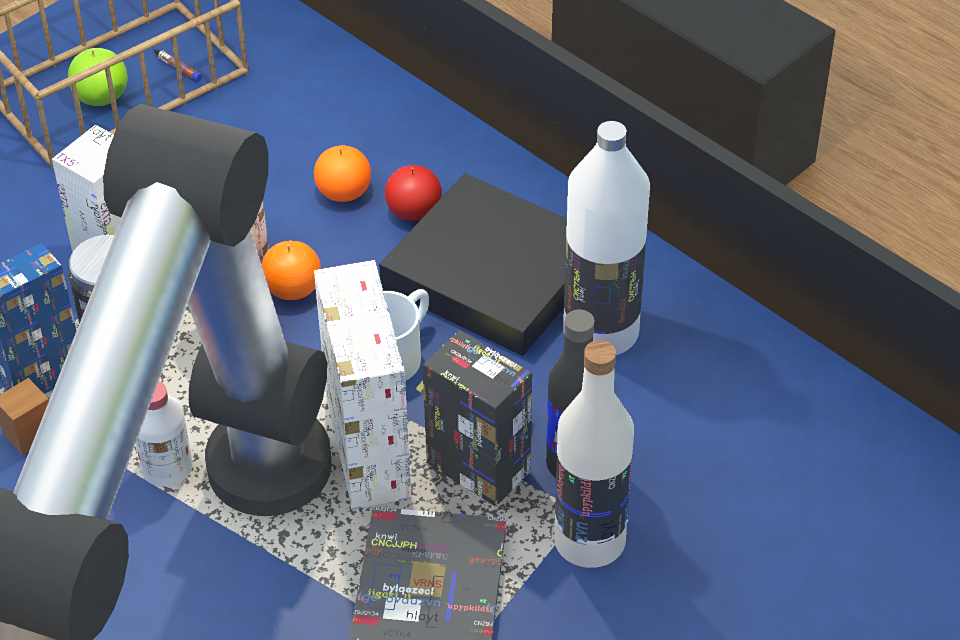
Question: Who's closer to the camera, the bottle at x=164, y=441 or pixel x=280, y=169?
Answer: the bottle at x=164, y=441

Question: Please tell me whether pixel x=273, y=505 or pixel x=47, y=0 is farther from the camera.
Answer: pixel x=47, y=0

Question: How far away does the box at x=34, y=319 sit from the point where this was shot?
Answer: 225 cm

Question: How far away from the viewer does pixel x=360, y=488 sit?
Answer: 220 cm

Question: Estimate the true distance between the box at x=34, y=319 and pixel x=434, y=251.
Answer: 47 cm

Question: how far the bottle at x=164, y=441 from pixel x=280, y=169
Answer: 51 cm

